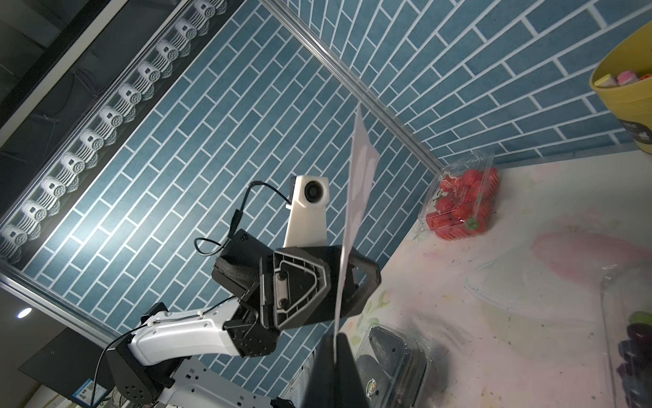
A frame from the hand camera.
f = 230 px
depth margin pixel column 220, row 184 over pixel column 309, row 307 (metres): 0.500
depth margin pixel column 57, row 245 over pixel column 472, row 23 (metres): 0.220
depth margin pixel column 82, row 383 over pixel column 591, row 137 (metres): 0.265
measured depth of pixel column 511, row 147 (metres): 0.549
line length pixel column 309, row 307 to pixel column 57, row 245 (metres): 0.843
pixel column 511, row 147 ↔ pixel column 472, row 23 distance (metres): 0.289
